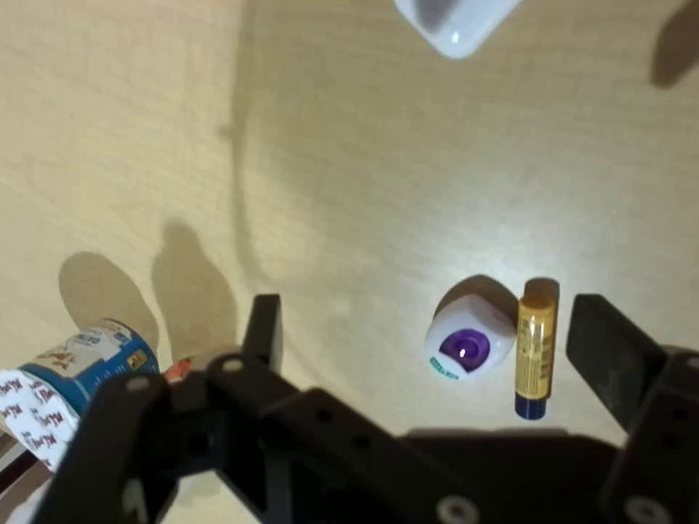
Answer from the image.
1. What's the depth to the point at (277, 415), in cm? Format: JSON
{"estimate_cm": 9.1}
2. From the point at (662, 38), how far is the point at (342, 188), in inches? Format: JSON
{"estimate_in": 6.0}
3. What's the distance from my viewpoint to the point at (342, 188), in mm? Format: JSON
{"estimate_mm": 287}
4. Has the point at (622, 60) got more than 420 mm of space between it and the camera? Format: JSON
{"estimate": false}
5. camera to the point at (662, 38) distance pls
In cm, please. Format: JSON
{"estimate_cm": 20.6}
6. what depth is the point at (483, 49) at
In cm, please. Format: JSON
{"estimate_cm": 23.1}
